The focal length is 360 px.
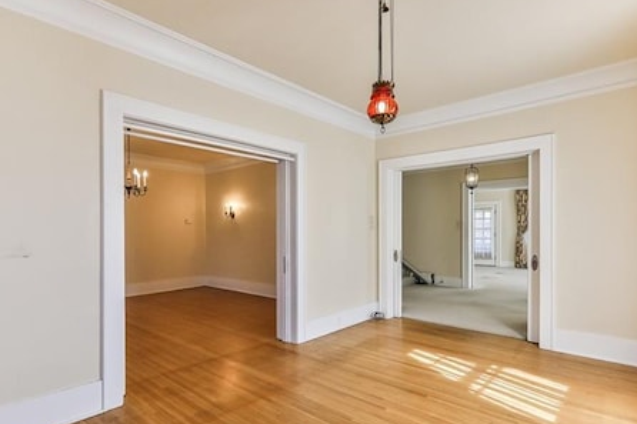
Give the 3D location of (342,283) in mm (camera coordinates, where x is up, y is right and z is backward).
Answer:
(-907, 284, -4578)

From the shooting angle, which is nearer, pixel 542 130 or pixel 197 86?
pixel 197 86

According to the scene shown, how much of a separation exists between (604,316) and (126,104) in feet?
15.0

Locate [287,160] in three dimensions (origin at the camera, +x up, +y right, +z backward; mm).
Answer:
(559, -349, -4016)

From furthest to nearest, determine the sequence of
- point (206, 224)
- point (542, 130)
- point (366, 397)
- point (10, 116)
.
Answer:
1. point (206, 224)
2. point (542, 130)
3. point (366, 397)
4. point (10, 116)

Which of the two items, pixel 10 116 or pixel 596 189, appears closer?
pixel 10 116

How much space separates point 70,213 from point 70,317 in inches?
26.7

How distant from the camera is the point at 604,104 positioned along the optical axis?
11.8ft

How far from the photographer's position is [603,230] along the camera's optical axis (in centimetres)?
356

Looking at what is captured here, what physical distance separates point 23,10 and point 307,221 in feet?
9.40

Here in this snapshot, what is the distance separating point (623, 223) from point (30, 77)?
4.85 metres

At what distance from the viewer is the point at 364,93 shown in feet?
13.4

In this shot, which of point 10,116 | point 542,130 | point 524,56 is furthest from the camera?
point 542,130

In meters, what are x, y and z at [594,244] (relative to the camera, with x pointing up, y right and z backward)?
(-0.33, 2.67, -3.61)

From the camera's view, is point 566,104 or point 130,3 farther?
point 566,104

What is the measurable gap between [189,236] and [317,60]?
5.74 m

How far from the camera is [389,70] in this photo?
11.3 feet

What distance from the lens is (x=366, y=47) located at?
9.96 ft

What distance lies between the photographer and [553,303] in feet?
12.5

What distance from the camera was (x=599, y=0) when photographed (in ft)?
8.06

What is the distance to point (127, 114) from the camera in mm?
2612

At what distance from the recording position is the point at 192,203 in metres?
8.00

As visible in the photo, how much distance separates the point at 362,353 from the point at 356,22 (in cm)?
296
